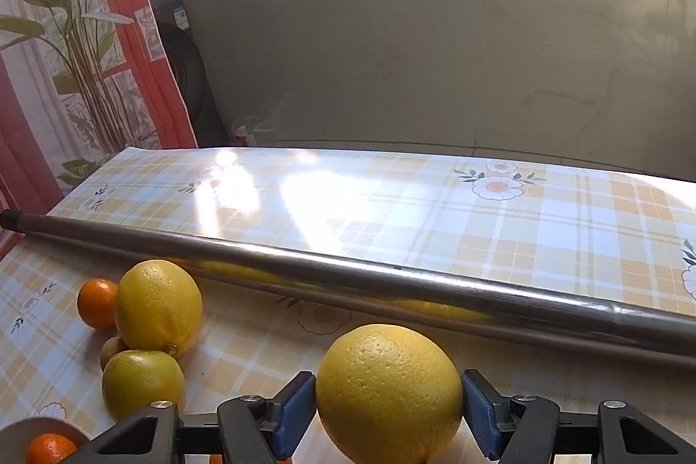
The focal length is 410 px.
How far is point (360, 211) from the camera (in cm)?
30.1
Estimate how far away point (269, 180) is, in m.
0.362
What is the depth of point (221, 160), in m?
0.418
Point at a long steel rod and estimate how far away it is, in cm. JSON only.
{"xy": [408, 285], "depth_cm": 20.1}
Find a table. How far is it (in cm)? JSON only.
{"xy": [599, 230], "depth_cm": 25.2}
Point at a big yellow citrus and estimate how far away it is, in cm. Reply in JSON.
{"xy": [389, 397], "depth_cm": 11.6}
